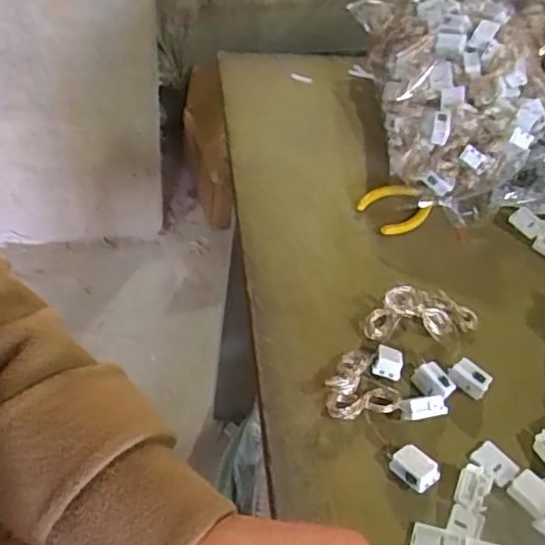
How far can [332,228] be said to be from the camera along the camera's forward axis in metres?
0.516

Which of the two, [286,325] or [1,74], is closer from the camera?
[286,325]

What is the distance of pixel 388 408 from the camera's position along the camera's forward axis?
0.394 metres

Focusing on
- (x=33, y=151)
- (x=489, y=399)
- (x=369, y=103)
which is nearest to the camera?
(x=489, y=399)

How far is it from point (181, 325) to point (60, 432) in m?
1.064

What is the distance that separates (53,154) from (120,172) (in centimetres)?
13.5

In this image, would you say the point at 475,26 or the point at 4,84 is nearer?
the point at 475,26

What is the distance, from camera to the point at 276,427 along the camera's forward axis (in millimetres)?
387

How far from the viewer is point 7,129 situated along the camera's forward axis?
1.092 m

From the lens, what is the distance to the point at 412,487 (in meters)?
0.363

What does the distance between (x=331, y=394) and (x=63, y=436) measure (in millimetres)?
209

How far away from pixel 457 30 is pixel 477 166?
12.9 centimetres

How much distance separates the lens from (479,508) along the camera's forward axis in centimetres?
36.2

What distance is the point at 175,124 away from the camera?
1.515m

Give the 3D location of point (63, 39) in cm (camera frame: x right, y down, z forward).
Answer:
(-34.6, -38.5, 97.6)

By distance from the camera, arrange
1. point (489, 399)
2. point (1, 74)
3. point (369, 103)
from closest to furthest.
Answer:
1. point (489, 399)
2. point (369, 103)
3. point (1, 74)

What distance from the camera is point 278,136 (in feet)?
1.932

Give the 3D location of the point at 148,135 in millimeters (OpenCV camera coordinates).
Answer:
(-245, -269, 1159)

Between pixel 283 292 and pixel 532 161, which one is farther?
pixel 532 161

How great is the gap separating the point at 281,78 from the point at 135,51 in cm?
48.8

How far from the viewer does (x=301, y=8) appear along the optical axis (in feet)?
4.110

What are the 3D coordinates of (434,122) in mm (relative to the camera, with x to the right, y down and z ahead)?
(135, -126, 512)

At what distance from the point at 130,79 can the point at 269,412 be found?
0.846m
